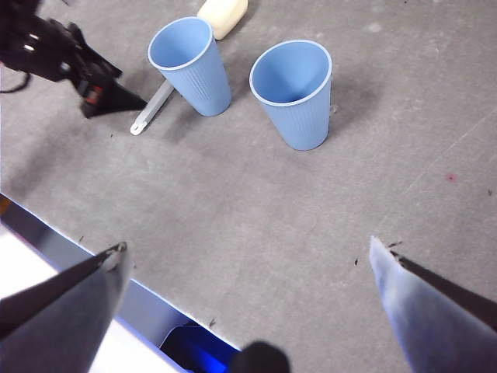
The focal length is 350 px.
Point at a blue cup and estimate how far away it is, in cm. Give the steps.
Position in the image: (183, 50)
Opposite edges: (174, 87), (216, 47)
Apparent size = √((216 - 174)² + (87 - 47)²) = 58 px
Real size ≈ 6.9 cm
Distance = focal length × real size / apparent size = 350 × 6.9 / 58 = 41.6 cm
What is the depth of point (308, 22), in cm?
52.1
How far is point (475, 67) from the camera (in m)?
0.411
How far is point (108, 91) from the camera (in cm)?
46.1
